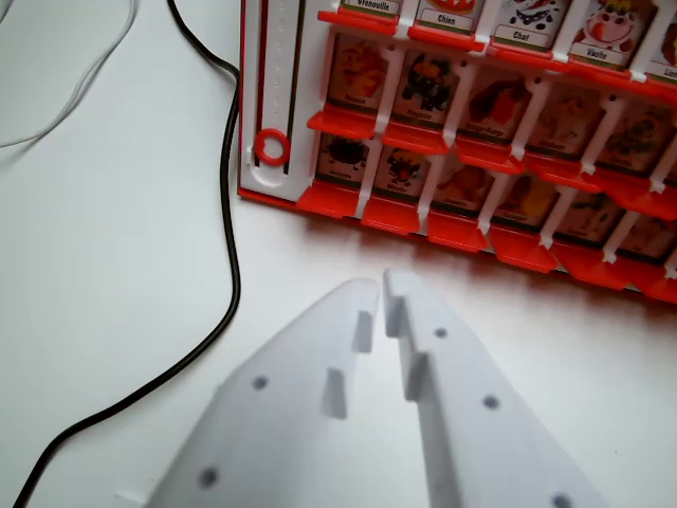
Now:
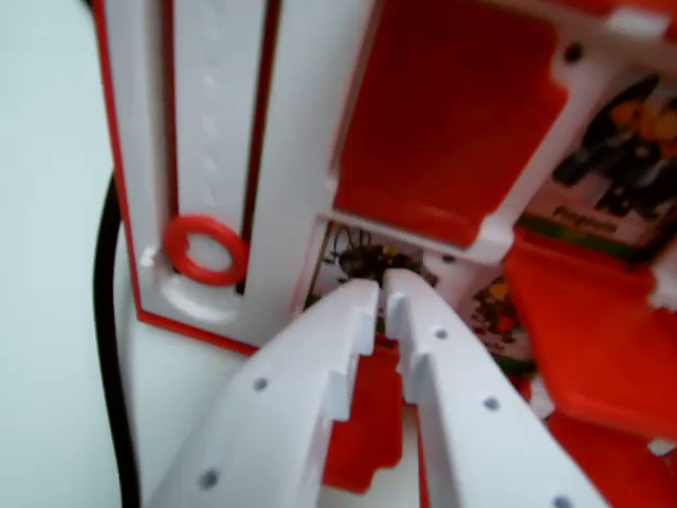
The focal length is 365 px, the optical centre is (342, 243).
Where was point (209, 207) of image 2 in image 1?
[274, 124]
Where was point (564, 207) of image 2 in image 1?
[410, 110]
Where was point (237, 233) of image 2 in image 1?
[285, 135]
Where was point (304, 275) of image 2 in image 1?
[314, 153]
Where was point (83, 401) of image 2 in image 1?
[210, 236]
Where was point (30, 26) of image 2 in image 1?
[164, 62]
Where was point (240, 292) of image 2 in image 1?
[286, 171]
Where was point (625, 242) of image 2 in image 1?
[436, 121]
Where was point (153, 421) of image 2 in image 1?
[245, 244]
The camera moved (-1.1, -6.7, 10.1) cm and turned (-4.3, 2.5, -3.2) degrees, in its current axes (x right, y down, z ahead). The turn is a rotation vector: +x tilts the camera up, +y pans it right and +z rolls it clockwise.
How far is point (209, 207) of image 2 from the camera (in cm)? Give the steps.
Same point in image 1: (274, 124)
Lens distortion: small
Without the rotation = (274, 124) rotated by (4.3, -2.5, 3.2) degrees = (263, 87)
Disparity in y = 87 − 207 = -120 px
Pixels from centre = 87 − 243 = -156 px
Depth = (focal length × move down − pixels from centre × move ahead) / disparity = (365 × (-6.7) − (-156) × 10.1) / (-120) = (-2445.5 − (-1575.6)) / (-120) = -869.9 / (-120) = 7.2 cm
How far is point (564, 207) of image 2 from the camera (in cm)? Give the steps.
Same point in image 1: (410, 110)
Lens distortion: small
Without the rotation = (410, 110) rotated by (4.3, -2.5, 3.2) degrees = (404, 83)
Disparity in x = 404 − 564 = -160 px
Pixels from centre = 404 − 342 = 62 px
Depth = (focal length × move right − pixels from centre × move ahead) / disparity = (365 × (-1.1) − 62 × 10.1) / (-160) = (-401.5 − 626.2) / (-160) = -1027.7 / (-160) = 6.4 cm
